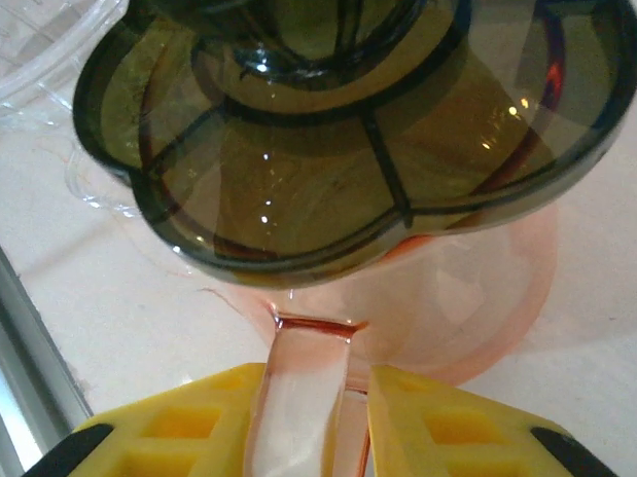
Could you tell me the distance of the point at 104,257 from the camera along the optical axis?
7.28 inches

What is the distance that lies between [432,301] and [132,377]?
11.8 centimetres

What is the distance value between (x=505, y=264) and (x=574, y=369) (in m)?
0.036

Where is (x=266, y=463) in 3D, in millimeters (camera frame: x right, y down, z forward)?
(-8, 35, 62)

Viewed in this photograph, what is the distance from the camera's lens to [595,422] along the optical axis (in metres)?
0.111

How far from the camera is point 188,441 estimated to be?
0.060 m

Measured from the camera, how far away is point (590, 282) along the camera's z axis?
125 millimetres

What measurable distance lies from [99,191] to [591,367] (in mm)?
217

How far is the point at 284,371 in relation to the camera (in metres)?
0.067

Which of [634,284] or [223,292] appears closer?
[634,284]

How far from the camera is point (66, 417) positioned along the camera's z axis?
0.521 ft

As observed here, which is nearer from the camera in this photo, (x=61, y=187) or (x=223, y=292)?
(x=223, y=292)

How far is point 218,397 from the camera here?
7.3 cm

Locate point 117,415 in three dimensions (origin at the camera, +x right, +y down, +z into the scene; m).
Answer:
(-0.033, 0.030, 0.066)

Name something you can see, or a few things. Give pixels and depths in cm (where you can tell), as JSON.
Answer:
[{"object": "handle", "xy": [301, 405], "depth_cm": 6.5}, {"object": "orange server", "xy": [470, 301], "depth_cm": 12.9}, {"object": "dripper", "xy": [347, 126]}]

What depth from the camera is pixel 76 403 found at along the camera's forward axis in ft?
0.523

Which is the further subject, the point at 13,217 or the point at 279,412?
the point at 13,217

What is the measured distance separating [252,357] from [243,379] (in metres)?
0.067
